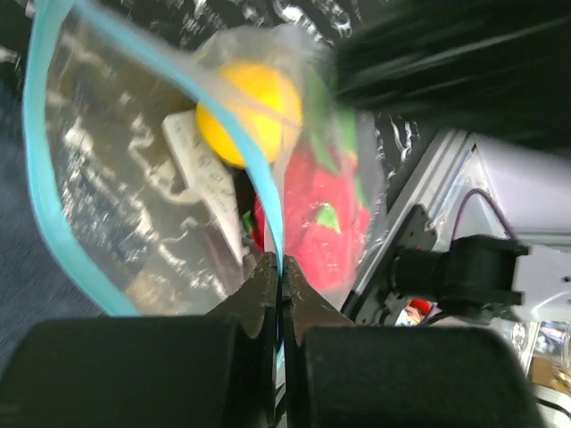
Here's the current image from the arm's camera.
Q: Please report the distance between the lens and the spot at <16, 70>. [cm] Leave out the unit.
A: 21.5
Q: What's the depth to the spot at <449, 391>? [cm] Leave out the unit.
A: 3.0
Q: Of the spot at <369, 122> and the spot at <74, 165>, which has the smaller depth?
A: spot at <74, 165>
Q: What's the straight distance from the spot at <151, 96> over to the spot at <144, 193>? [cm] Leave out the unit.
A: 7.5
